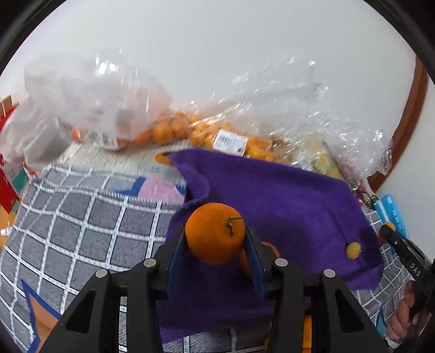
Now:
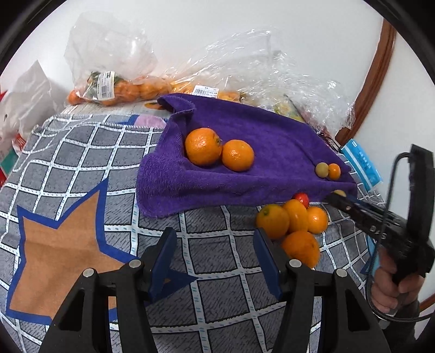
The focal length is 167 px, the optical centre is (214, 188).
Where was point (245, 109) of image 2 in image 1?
[277, 170]
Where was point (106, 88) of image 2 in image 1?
[108, 136]
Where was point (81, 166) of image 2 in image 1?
[79, 252]
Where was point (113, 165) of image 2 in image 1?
[111, 262]
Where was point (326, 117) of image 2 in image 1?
[365, 170]
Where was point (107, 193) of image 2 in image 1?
hidden
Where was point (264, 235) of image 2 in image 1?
on the gripper
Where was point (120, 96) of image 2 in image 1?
[126, 142]
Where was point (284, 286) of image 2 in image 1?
on the gripper
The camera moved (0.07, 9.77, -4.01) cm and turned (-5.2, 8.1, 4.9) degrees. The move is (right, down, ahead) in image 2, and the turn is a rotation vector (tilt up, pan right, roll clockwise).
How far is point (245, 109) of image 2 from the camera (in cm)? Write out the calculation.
Match in image 1: (277, 170)
Lens distortion: too large to triangulate
Estimated depth ≈ 30.6 cm
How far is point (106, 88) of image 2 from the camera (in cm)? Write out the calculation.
Match in image 1: (108, 136)
Lens distortion: too large to triangulate
Estimated depth ≈ 21.1 cm
